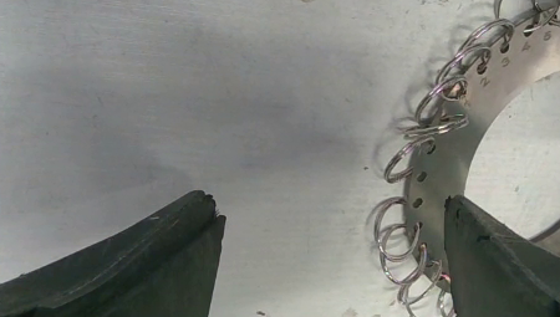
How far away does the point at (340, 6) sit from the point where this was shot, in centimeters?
16.0 cm
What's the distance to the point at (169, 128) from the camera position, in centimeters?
15.8 cm
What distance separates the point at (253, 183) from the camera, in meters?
0.177 m
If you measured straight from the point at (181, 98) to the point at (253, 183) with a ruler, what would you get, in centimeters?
3.8 cm
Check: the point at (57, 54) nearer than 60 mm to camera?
no
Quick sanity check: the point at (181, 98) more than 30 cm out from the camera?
no
